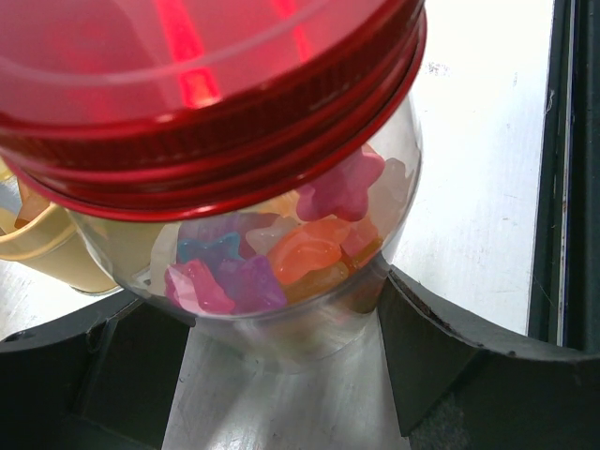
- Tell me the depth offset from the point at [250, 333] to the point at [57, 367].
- Roughly -0.026 m.
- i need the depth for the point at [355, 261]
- Roughly 0.078 m.
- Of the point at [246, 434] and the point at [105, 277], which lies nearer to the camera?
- The point at [246, 434].
